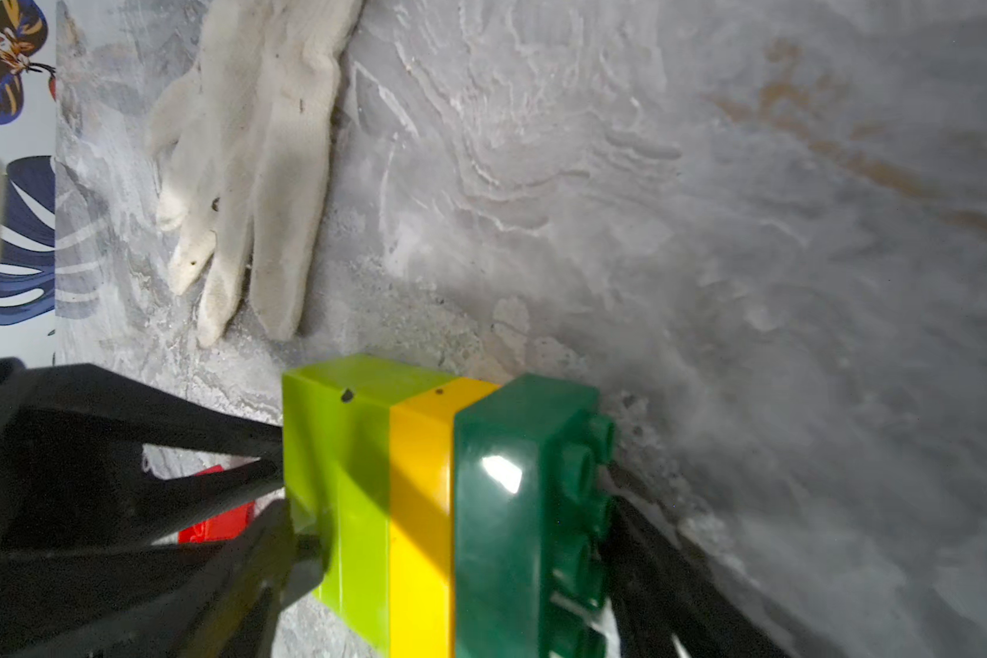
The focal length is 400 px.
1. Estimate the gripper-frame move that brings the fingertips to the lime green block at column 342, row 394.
0.027 m to the left, then 0.026 m up, then 0.012 m forward.
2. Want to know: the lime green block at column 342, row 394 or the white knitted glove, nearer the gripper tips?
The lime green block.
